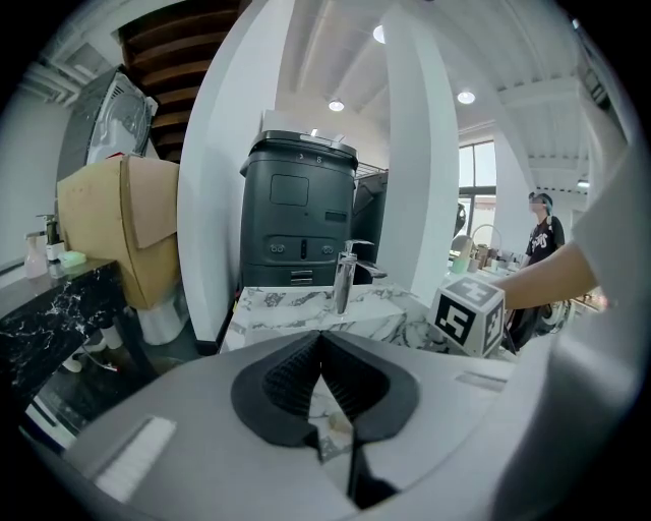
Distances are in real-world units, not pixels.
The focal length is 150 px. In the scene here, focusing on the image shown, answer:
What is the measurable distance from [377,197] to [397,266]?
51.7 centimetres

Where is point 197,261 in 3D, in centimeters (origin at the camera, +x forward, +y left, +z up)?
(49.5, 47.5, -1.1)

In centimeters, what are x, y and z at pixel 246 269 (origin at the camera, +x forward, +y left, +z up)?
(65.3, 34.0, -4.9)

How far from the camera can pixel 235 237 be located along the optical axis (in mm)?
956

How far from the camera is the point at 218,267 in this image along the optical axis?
681 mm

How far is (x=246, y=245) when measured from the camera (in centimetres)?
63.6

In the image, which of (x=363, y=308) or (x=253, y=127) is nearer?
(x=363, y=308)

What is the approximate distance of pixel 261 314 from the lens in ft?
1.036

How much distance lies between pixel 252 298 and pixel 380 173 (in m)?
1.001

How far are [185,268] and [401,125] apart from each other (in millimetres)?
1075

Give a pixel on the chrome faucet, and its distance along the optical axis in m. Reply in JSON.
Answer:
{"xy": [347, 275], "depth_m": 0.328}

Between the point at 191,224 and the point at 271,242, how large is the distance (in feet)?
1.048

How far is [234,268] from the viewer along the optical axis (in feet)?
3.096

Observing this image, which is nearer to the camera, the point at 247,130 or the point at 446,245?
the point at 446,245

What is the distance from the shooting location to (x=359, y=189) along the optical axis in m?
1.014

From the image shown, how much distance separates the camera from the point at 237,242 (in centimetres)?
100.5

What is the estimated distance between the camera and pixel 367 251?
3.224 feet

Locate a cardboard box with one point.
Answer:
[123,229]

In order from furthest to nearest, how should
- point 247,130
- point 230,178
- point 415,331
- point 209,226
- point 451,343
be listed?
point 247,130 > point 230,178 > point 209,226 > point 415,331 > point 451,343
